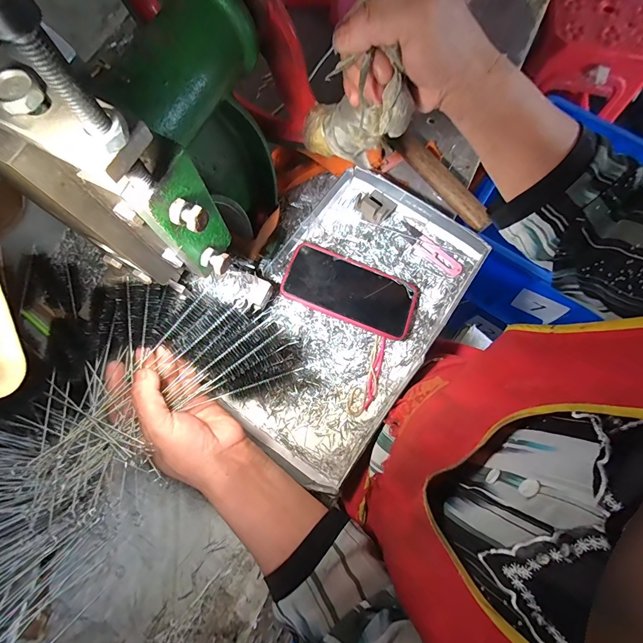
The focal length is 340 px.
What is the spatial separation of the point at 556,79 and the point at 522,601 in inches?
45.65

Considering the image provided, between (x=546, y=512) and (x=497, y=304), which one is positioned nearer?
(x=546, y=512)

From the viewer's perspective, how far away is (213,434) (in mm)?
280

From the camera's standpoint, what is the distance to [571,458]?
0.201m

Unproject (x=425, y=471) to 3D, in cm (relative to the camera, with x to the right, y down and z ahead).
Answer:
(9.1, 13.2, 29.5)

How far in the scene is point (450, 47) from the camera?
0.206 metres

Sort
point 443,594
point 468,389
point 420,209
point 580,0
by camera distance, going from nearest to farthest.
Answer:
point 443,594 < point 468,389 < point 420,209 < point 580,0

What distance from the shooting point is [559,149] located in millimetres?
263

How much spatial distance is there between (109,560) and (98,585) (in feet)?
0.081

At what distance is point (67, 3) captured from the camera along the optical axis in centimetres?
56.2

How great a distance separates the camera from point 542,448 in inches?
8.79

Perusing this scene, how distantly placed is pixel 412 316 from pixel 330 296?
109 millimetres

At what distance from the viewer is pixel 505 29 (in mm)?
565

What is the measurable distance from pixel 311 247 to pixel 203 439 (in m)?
0.252

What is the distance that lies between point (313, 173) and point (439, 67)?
10.92 inches

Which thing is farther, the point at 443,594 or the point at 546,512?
the point at 443,594

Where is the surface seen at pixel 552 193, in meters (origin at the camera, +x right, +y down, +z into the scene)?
(0.197, -0.109, 0.286)

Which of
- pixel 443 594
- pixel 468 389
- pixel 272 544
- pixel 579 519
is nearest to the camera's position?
pixel 579 519

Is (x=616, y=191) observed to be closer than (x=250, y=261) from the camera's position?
Yes

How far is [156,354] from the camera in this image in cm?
30.9

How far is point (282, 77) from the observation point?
0.959 feet

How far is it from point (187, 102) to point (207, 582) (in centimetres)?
43.2

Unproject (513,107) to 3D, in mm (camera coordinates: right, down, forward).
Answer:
(137, -153, 240)
